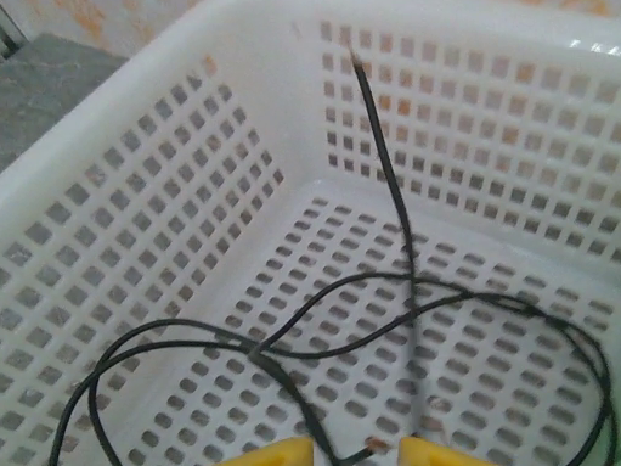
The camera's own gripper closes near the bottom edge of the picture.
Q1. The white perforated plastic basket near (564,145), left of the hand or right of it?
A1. right

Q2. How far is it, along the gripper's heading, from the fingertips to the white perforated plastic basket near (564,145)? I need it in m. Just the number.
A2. 0.134

